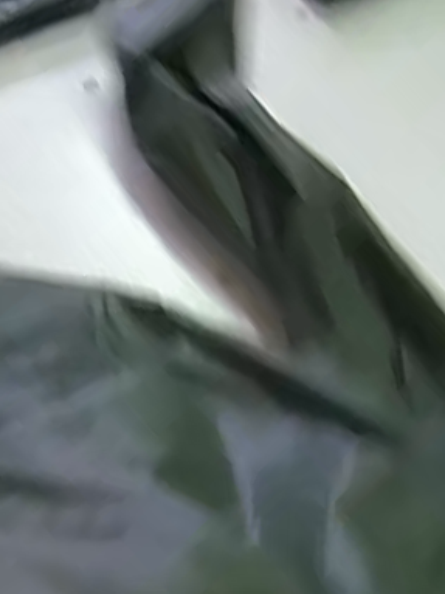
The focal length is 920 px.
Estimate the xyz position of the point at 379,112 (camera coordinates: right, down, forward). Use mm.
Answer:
(134, -157, 800)

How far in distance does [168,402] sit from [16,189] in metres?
0.34

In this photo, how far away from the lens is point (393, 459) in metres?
0.47

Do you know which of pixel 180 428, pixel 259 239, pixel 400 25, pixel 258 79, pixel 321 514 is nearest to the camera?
pixel 321 514

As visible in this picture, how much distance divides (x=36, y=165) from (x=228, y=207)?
21.3cm

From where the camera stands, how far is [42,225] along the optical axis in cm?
78.8

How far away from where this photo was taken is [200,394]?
0.54 metres

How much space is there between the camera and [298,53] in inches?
32.45

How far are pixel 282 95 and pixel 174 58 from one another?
116 millimetres

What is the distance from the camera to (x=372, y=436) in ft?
1.62

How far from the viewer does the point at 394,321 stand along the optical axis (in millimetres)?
592

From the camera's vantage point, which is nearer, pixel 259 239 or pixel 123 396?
pixel 123 396

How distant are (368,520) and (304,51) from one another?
517 mm

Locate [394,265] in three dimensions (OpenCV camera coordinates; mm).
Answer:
(112, -19, 599)

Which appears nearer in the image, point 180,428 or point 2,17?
point 180,428

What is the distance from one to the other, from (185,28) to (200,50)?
1.9 centimetres

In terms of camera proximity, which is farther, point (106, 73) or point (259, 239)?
point (106, 73)

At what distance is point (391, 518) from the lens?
16.76 inches

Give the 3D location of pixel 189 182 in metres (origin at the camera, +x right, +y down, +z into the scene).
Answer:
(-0.025, -0.085, 0.694)

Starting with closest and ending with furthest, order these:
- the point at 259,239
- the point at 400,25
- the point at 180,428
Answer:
the point at 180,428, the point at 259,239, the point at 400,25

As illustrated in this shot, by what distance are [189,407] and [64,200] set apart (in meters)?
0.33

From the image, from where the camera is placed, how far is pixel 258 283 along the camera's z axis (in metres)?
0.65

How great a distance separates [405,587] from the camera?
38.7 cm
